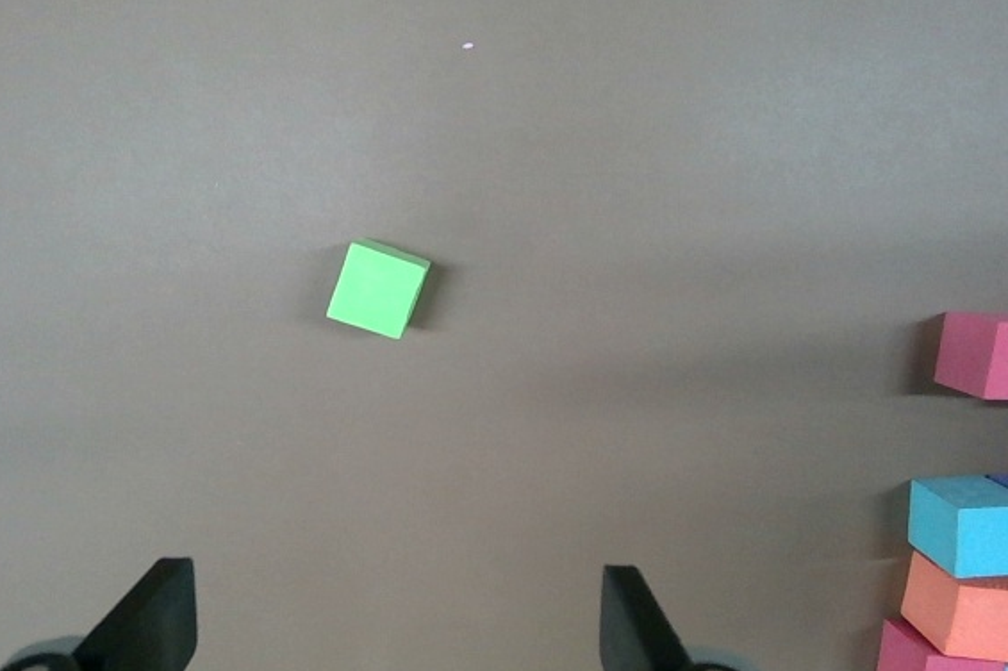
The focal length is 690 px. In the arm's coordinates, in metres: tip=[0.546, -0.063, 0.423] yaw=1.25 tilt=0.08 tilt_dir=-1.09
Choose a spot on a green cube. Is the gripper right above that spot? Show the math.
Green cube: pixel (379, 288)
Spot straight below the gripper: (460, 337)
Gap right in the picture: about -0.059 m
Gap up in the picture: about 0.048 m
Picture right, in the arm's axes = (cos(yaw), sin(yaw)) = (cos(1.25), sin(1.25)) = (0.315, 0.949)
Picture up, in the arm's axes = (-sin(yaw), cos(yaw)) = (-0.949, 0.315)
Move = gap right * picture right + gap up * picture up = -0.059 * (0.315, 0.949) + 0.048 * (-0.949, 0.315) = (-0.064, -0.041) m
Target = tip + move = (0.546, -0.063) + (-0.064, -0.041) = (0.482, -0.104) m
Length of the move = sqrt((-0.064)^2 + (-0.041)^2) = 0.076 m
Lined up (within 0.02 m)? 0.076 >= 0.02, so no
